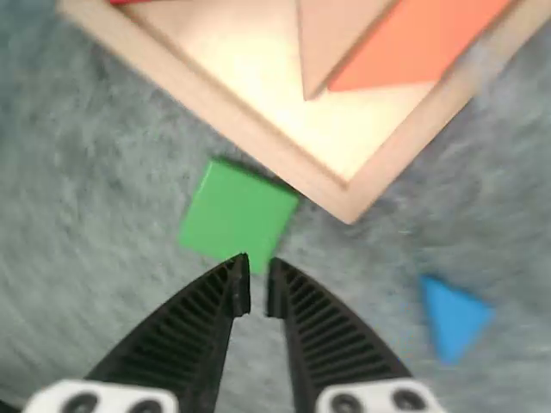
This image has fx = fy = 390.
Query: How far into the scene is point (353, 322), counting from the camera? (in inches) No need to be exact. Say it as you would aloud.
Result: four inches
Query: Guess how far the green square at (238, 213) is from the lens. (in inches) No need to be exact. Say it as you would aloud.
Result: six inches
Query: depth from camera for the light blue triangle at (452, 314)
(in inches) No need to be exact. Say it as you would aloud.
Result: seven inches
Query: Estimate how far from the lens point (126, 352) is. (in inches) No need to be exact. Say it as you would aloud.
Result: three inches
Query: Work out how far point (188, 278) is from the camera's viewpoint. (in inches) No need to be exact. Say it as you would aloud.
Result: seven inches
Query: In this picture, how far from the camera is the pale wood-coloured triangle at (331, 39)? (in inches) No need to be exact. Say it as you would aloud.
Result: five inches
